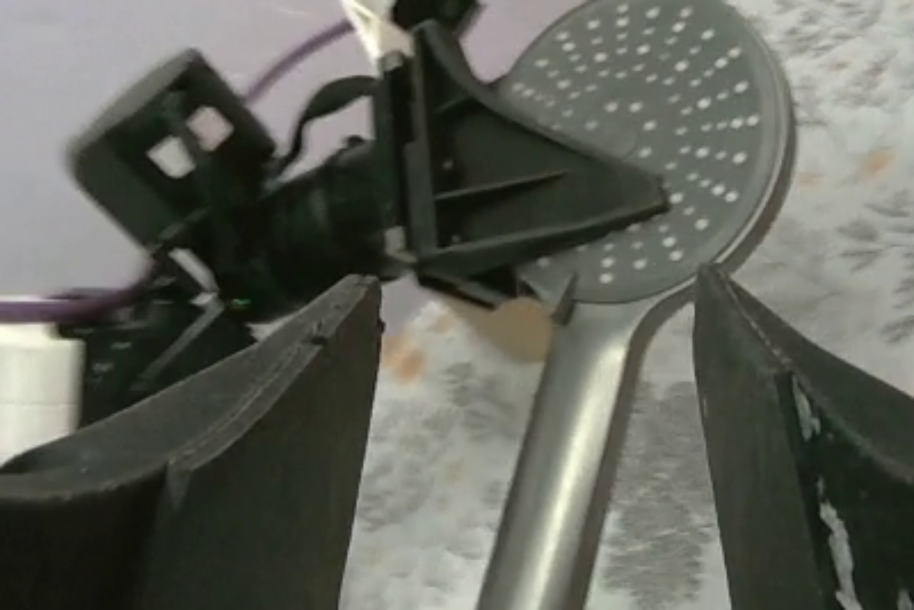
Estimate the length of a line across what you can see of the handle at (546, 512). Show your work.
Actual size ≈ 2.9 cm
Edges: (508, 503), (601, 526)
Apparent size = √((601 - 508)² + (526 - 503)²) = 96 px
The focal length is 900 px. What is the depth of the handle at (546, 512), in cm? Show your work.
Distance from the camera = focal length · actual size / apparent size = 900 · 2.9 / 96 = 27.2 cm
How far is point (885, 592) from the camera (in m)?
0.066
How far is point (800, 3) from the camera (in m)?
0.616
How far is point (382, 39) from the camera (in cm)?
36.4
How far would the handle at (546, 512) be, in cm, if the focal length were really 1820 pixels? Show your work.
Distance from the camera = focal length · actual size / apparent size = 1820 · 2.9 / 96 = 55.0 cm
